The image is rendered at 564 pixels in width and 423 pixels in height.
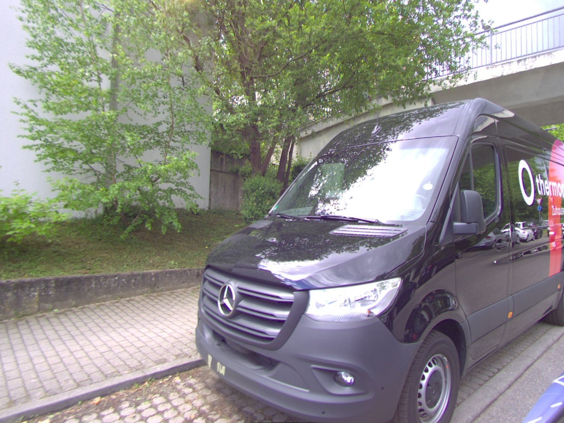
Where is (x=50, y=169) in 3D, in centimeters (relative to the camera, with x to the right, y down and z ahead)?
(-414, -73, 631)

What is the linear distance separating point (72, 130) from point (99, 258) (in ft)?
7.50

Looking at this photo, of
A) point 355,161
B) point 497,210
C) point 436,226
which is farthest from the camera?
point 355,161

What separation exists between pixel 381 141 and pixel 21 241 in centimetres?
587

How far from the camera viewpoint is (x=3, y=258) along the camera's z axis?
16.8 feet

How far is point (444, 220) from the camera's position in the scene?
2.30m

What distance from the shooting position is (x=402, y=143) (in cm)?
307

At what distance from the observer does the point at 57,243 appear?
5.99 m

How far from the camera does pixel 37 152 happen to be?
23.3ft

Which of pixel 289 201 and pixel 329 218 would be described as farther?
pixel 289 201

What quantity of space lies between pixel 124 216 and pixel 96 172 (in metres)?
1.28

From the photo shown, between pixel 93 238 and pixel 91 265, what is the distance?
1.18 meters

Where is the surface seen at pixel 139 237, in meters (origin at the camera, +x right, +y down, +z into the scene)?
(-2.90, 0.51, 7.16)

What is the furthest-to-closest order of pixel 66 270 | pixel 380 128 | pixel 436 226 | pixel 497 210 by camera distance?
pixel 66 270 > pixel 380 128 > pixel 497 210 > pixel 436 226

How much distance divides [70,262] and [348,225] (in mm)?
4872

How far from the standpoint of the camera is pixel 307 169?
12.3 feet

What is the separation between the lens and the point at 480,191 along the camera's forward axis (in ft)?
8.30

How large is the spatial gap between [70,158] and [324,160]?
15.2 feet

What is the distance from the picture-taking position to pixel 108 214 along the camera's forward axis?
318 inches

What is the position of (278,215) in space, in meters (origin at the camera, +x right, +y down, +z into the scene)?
(-0.03, 0.04, 3.35)

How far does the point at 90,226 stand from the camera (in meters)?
7.31

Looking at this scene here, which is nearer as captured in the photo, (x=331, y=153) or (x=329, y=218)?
(x=329, y=218)

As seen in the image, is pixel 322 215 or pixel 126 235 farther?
pixel 126 235
